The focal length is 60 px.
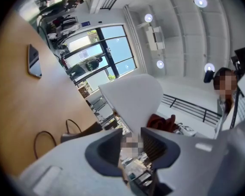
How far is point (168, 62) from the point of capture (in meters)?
3.398

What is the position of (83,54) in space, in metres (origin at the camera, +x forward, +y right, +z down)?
(2.763, -2.066, -2.231)

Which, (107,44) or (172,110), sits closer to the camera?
(172,110)

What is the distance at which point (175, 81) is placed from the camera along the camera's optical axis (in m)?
3.273

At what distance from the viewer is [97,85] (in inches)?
148.65

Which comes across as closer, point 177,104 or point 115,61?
point 177,104

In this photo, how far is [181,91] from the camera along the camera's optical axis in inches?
102.95

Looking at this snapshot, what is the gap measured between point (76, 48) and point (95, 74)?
1686mm

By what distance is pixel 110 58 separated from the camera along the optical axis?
137.40 inches

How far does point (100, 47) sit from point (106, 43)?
0.475m

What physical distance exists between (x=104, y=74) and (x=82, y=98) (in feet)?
11.502

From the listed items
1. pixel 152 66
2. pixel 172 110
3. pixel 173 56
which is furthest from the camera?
pixel 152 66

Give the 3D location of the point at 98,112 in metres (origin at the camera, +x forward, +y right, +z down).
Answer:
(3.941, -1.500, 0.925)

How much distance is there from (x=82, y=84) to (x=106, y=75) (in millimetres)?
1517

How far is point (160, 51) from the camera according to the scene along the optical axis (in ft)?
10.879

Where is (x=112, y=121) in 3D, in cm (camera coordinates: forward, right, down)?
(445.9, -73.3, 169.1)

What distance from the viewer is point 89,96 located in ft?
10.779

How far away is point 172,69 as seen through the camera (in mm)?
3456

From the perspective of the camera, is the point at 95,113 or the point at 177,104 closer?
the point at 177,104

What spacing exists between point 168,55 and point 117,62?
346.7cm

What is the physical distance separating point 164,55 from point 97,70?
447.0 centimetres

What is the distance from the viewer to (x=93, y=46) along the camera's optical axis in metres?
2.842

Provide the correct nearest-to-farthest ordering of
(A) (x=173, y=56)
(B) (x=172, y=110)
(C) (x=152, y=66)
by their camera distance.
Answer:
(B) (x=172, y=110) → (A) (x=173, y=56) → (C) (x=152, y=66)
